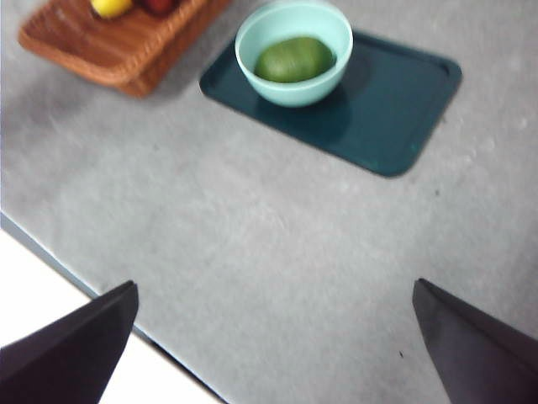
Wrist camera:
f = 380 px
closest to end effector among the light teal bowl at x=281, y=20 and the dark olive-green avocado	The dark olive-green avocado
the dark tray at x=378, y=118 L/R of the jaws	Right
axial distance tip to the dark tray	0.304 meters
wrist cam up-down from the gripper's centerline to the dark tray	Up: 0.008 meters
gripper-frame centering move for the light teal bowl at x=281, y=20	Right: 0.006 meters, then up: 0.105 meters
